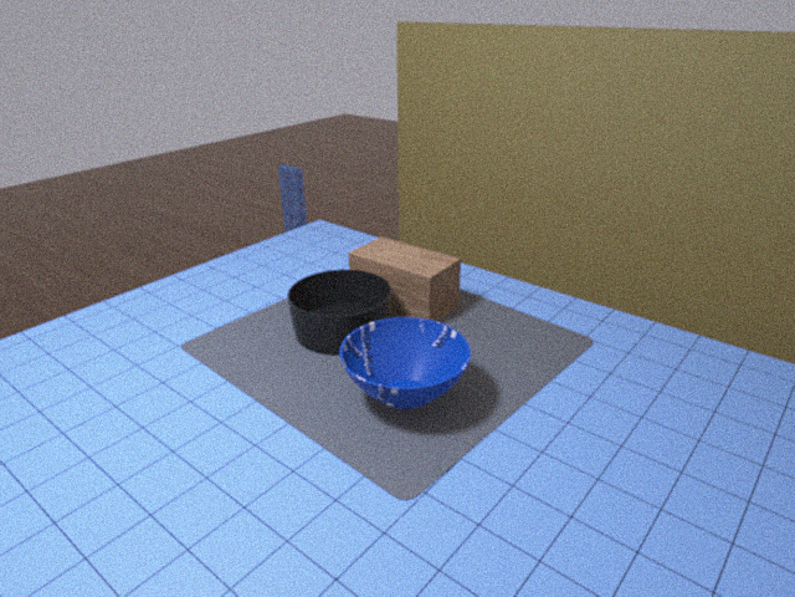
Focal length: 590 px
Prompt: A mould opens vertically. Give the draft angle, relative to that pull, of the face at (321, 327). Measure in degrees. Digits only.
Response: 3

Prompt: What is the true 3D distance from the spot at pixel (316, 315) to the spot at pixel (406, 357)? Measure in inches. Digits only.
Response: 4.0

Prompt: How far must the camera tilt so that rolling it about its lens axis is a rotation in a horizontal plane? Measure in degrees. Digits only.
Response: 62

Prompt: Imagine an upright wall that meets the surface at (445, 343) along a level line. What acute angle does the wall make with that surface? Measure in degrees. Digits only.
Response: 30

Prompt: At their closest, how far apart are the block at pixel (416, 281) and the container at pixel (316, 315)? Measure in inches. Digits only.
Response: 0.2

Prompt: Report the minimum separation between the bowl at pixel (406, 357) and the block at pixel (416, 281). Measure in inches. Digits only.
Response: 2.7

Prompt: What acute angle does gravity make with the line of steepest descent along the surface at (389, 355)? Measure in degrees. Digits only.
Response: 41

